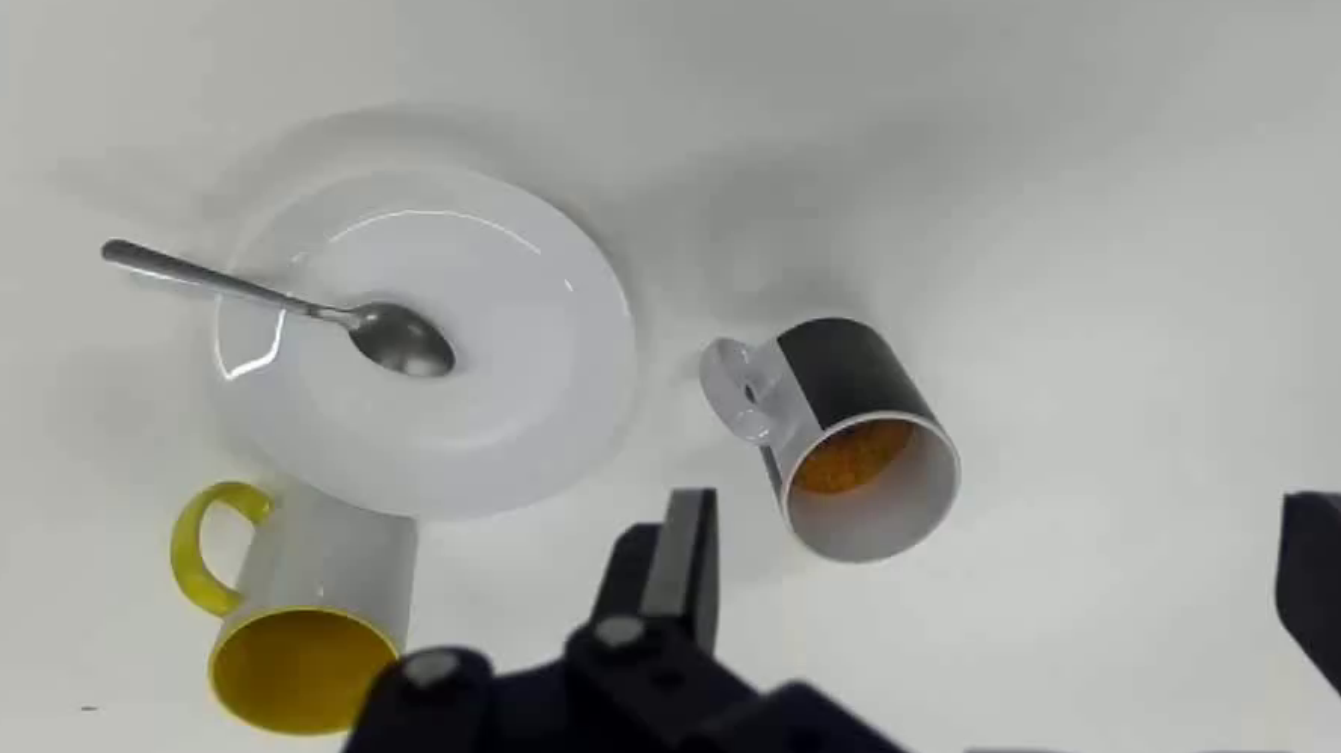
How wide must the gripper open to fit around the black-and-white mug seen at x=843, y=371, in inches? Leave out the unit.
3.2
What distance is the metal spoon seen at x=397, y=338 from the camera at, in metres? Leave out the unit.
0.488
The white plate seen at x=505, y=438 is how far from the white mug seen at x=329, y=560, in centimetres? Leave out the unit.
10.2
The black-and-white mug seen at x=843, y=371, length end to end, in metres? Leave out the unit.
0.128
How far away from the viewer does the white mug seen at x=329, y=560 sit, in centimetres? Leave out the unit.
48.3
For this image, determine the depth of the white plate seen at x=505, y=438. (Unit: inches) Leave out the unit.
21.1
